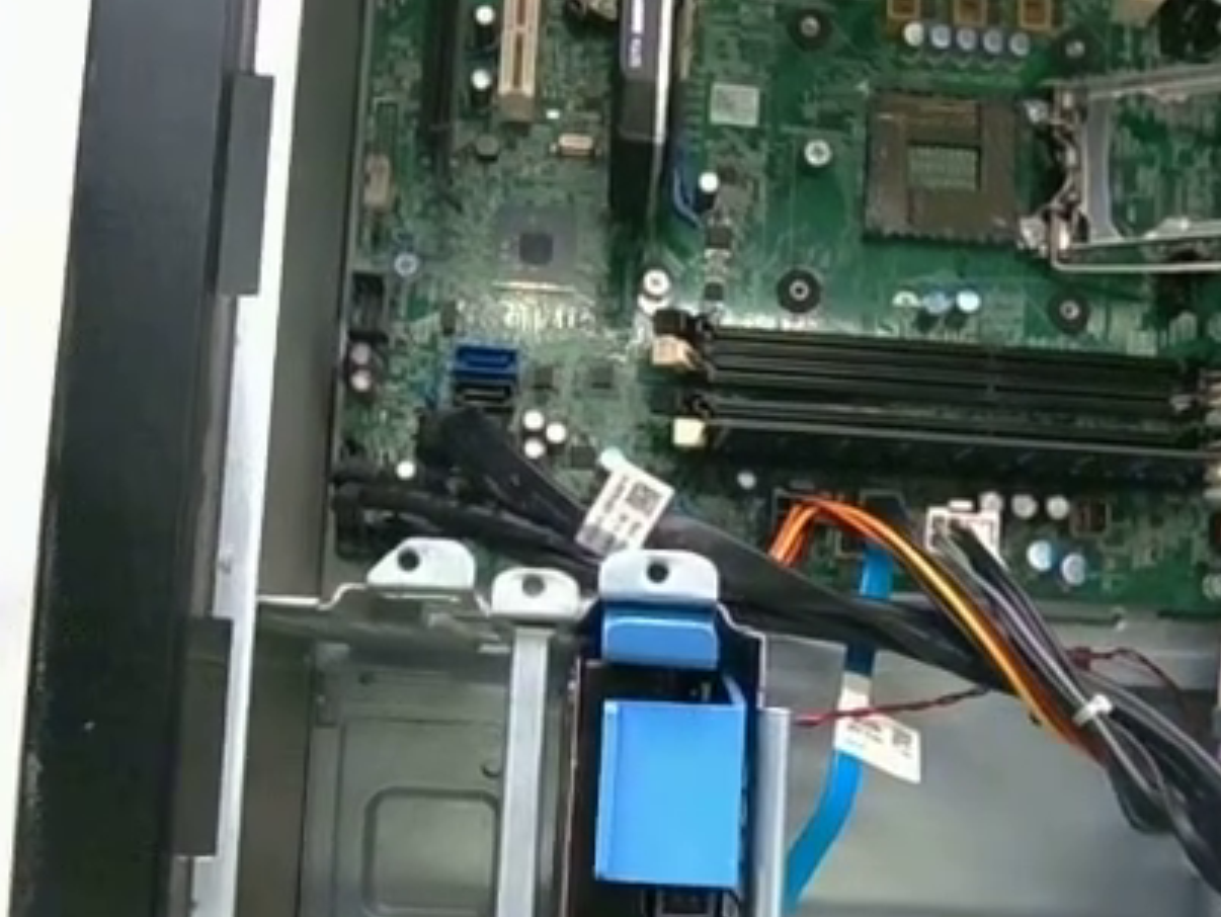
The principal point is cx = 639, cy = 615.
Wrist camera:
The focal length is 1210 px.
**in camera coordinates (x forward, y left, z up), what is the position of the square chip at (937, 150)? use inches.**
(13.0, -3.2, 5.1)

